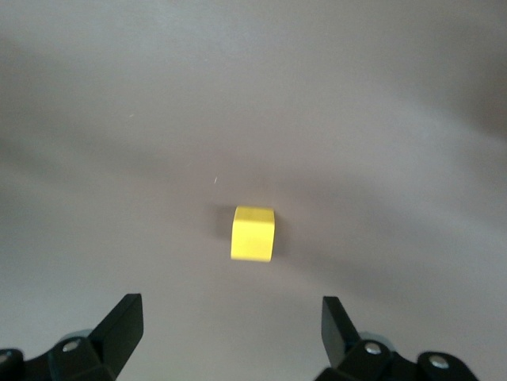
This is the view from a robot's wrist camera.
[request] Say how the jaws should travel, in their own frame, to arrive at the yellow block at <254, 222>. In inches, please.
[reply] In the tool frame, the yellow block at <254, 222> is offset from the fingertips by 0.5 in to the right, 0.0 in up and 7.8 in forward.
